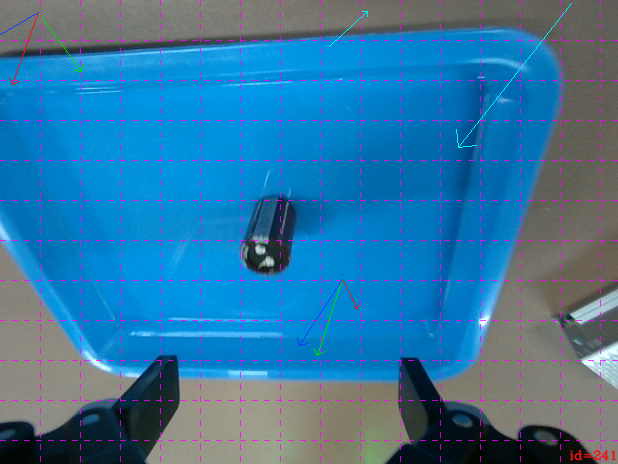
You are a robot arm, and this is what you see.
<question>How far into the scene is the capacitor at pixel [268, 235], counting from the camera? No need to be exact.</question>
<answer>approximately 21 cm</answer>
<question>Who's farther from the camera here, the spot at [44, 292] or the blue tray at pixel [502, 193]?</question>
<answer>the spot at [44, 292]</answer>
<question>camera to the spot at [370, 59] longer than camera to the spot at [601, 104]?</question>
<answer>no</answer>
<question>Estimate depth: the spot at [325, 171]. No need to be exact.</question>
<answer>approximately 24 cm</answer>
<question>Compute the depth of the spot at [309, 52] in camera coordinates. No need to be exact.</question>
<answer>approximately 17 cm</answer>
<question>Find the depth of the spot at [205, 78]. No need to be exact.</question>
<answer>approximately 20 cm</answer>
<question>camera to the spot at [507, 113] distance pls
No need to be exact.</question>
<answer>approximately 20 cm</answer>
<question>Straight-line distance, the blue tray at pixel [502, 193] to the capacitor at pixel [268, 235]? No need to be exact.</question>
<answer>approximately 14 cm</answer>
